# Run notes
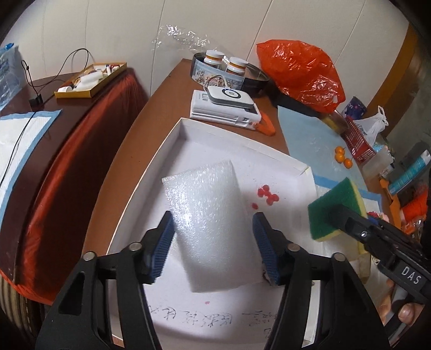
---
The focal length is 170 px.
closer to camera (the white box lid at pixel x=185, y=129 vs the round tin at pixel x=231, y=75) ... white box lid
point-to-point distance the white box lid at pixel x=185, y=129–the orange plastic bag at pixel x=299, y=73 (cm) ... 40
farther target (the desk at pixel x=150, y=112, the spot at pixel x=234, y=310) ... desk at pixel x=150, y=112
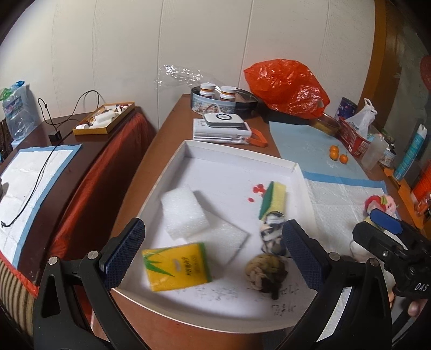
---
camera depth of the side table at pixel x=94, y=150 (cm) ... 46
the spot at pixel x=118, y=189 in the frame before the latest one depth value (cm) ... 19
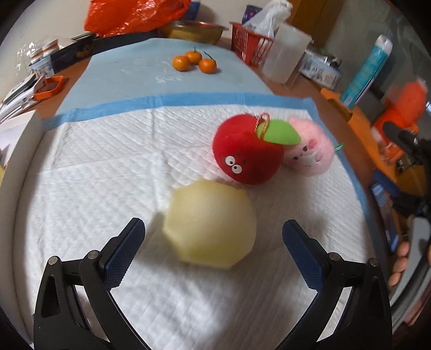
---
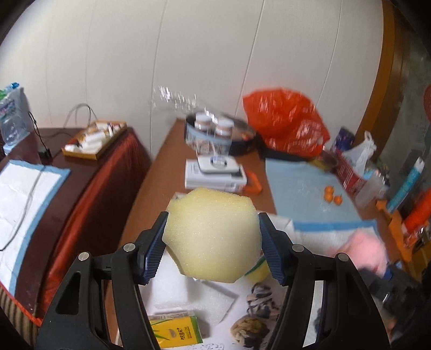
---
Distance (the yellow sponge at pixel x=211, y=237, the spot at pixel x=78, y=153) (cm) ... 66
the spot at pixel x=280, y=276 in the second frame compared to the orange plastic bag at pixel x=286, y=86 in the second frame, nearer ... spot at pixel x=280, y=276 in the second frame
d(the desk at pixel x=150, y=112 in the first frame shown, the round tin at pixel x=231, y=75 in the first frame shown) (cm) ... 24
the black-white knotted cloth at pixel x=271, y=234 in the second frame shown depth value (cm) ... 21
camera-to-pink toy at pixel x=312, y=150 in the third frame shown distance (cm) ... 15
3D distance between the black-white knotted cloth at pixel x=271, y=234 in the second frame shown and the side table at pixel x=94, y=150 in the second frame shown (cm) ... 57
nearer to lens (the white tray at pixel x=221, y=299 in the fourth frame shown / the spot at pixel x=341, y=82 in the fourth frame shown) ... white tray at pixel x=221, y=299 in the fourth frame shown
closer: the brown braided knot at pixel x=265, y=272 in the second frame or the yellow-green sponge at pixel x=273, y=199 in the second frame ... brown braided knot
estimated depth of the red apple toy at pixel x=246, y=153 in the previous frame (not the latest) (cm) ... 13
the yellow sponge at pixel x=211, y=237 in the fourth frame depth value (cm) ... 9
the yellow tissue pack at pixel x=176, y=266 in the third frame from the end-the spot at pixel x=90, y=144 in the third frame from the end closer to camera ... yellow tissue pack at pixel x=176, y=266 in the third frame from the end
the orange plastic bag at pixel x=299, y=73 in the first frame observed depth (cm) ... 38
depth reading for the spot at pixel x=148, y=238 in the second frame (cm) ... 21
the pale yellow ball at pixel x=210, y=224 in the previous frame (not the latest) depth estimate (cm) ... 10
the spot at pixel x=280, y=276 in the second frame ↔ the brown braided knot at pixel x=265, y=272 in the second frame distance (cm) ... 3
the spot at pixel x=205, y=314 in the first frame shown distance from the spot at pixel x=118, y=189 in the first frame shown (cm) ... 19
